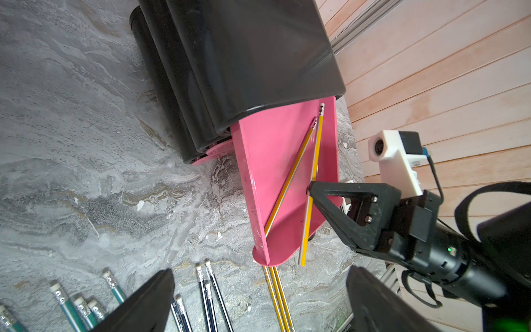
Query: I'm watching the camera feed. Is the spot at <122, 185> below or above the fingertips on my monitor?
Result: The spot at <122, 185> appears above the fingertips in the picture.
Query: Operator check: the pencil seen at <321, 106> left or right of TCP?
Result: The answer is right.
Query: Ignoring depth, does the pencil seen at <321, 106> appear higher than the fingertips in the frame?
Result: Yes.
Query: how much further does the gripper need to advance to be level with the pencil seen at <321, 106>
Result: It's 21.1 centimetres.
